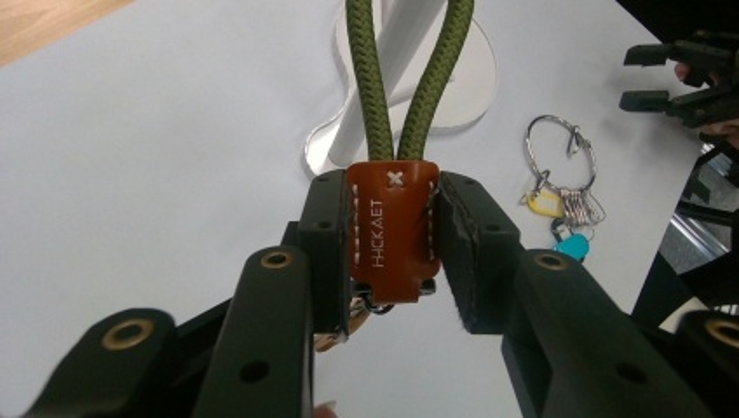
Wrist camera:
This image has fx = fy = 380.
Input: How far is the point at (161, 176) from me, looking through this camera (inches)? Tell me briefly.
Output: Roughly 10.5 inches from the viewpoint.
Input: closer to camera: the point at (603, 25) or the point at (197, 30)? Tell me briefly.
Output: the point at (197, 30)
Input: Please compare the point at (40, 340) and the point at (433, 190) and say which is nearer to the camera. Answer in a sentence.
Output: The point at (433, 190) is closer to the camera.
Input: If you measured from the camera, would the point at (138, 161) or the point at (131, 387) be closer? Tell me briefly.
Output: the point at (131, 387)
